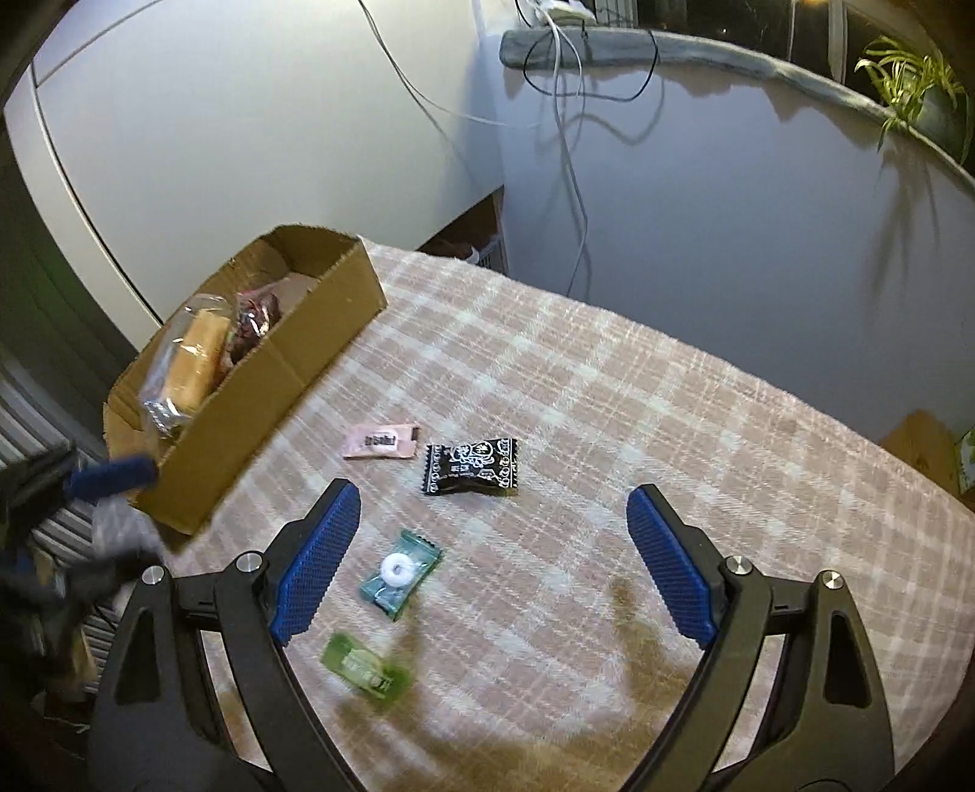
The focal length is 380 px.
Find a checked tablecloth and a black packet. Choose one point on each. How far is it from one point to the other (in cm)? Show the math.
Checked tablecloth: at (609, 396), depth ≈ 21.5 cm
Black packet: at (473, 465), depth ≈ 19.1 cm
Difference in the image plane ≈ 8.7 cm
Depth difference = 21.5 − 19.1 = 2.4 cm
Straight-line distance = √(difference in the image plane² + depth difference²) = √(8.7² + 2.4²) = 9.0 cm
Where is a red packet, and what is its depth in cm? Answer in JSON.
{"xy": [257, 317], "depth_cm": 22.5}
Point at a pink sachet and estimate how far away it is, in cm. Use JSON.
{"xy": [380, 440], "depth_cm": 21.5}
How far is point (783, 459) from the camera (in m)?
0.168
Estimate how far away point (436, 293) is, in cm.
29.1
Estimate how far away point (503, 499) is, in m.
0.189
